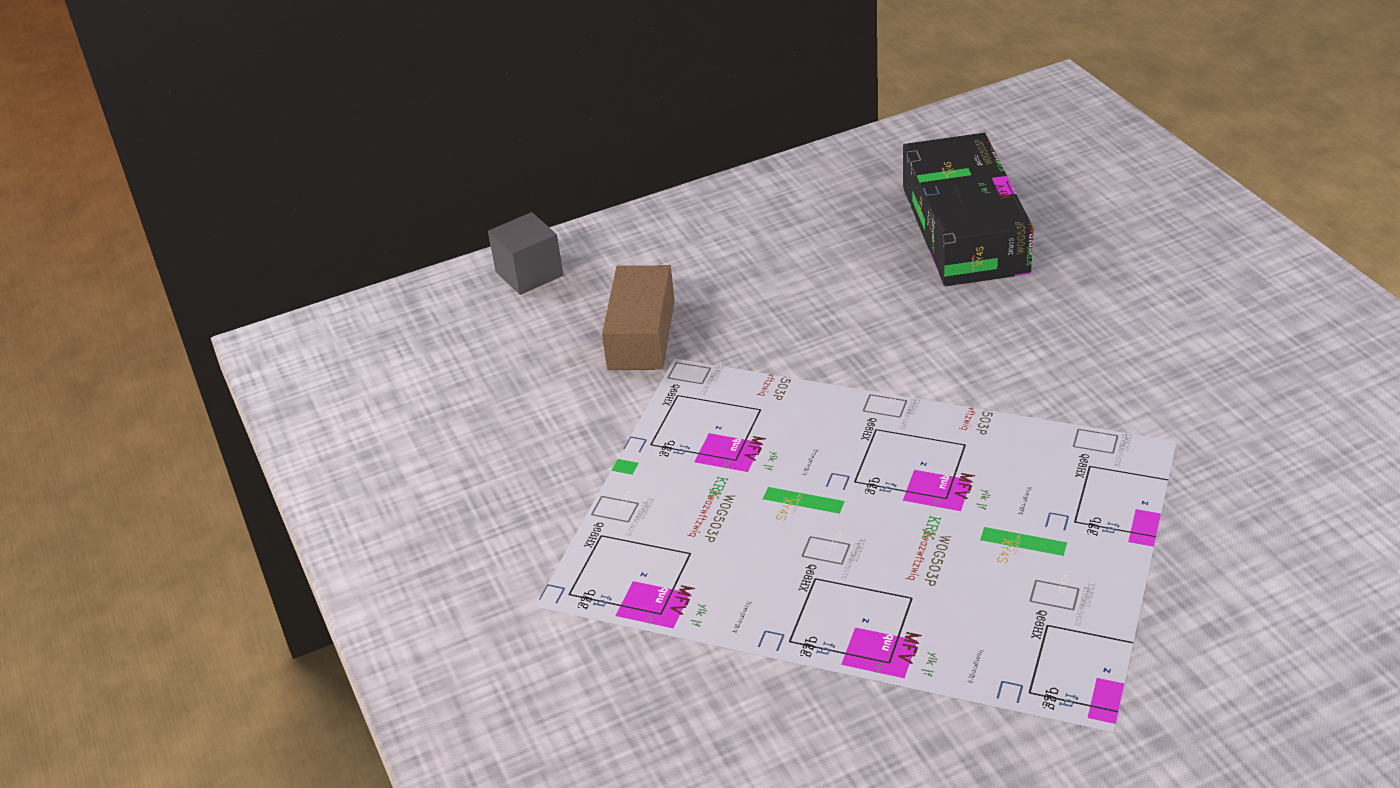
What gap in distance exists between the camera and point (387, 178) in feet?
4.747

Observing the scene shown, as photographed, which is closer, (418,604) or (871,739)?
(871,739)

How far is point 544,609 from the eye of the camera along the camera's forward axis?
89.4 cm

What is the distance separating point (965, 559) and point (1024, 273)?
9.87 inches

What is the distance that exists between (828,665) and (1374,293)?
43.7cm

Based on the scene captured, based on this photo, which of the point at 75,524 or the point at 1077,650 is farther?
the point at 75,524

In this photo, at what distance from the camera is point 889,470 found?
3.127 feet

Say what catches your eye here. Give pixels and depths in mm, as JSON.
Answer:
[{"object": "box", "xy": [638, 317], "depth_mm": 1030}, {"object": "block", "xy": [525, 253], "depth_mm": 1090}]

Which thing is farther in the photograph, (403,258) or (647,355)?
(403,258)

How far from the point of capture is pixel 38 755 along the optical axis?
1642 millimetres

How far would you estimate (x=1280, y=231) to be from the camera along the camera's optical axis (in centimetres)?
109.4

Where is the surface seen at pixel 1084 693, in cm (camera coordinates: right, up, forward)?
(18.4, -14.3, 82.4)

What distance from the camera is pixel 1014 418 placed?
3.209ft

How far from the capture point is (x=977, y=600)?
0.875m

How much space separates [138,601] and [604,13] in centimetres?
80.9

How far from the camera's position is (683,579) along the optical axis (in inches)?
35.51

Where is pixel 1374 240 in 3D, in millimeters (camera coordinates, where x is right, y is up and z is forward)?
(820, 187, 2096)

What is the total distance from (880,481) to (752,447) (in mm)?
77
